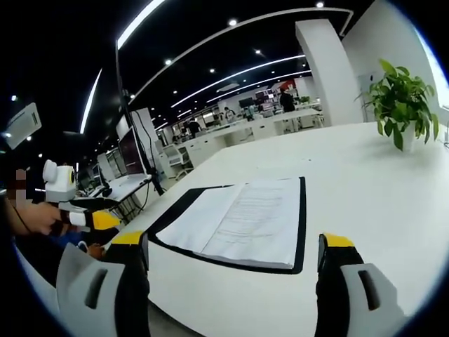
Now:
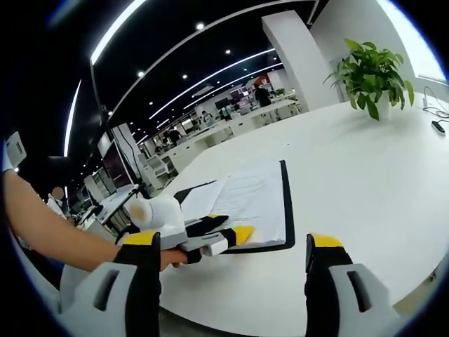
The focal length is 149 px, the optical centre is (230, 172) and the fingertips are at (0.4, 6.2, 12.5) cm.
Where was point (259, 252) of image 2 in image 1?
[266, 272]
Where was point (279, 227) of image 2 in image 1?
[290, 250]
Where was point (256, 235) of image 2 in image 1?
[265, 254]
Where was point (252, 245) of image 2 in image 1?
[260, 264]
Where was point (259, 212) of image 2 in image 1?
[272, 230]
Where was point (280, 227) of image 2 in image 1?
[291, 250]
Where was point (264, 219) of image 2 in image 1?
[275, 238]
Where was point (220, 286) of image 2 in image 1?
[221, 297]
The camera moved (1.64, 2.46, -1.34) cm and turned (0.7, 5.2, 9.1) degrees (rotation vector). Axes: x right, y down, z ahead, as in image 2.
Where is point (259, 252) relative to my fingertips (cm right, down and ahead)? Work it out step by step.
Same point in image 1: (266, 272)
Lens distortion: too large to triangulate
Depth by eye: about 21.8 cm
Right of the camera: about 4.9 cm
Down from the camera: about 13.3 cm
From the fingertips = (right, down, depth) - fingertips = (4.9, 13.3, 21.8) - (0.4, 6.2, 12.5) = (4.5, 7.1, 9.3) cm
Is that point where the fingertips would close? no
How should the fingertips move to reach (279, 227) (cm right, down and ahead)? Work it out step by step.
Same point in image 1: (290, 250)
Lens distortion: too large to triangulate
Depth by eye: about 23.1 cm
Right of the camera: about 8.4 cm
Down from the camera: about 9.4 cm
From the fingertips = (right, down, depth) - fingertips = (8.4, 9.4, 23.1) - (0.4, 6.2, 12.5) = (8.0, 3.2, 10.6) cm
Is that point where the fingertips would close? no
